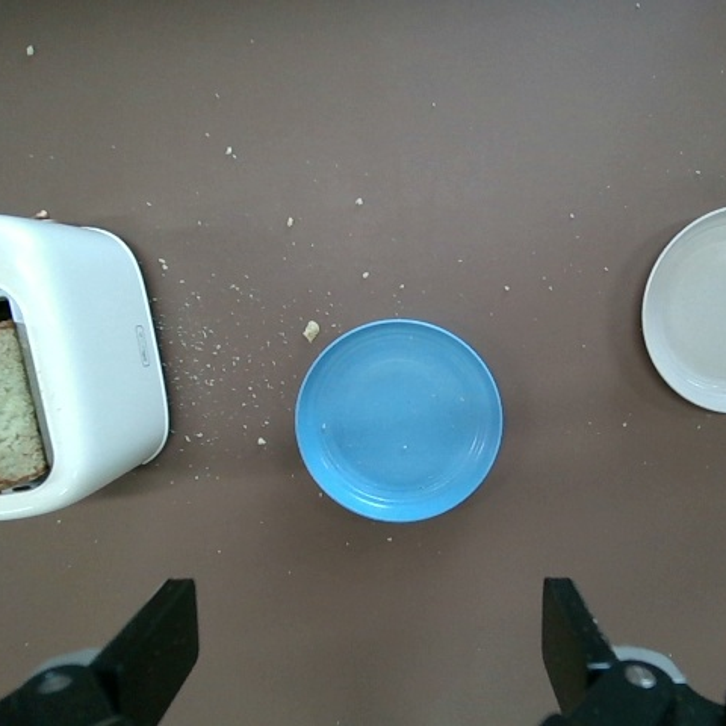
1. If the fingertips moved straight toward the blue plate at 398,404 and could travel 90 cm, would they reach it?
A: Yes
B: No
A
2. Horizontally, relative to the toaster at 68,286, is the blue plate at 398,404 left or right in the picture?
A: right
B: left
A
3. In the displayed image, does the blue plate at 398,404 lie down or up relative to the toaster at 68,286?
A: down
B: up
A
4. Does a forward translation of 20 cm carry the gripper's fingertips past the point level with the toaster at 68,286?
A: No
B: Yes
A
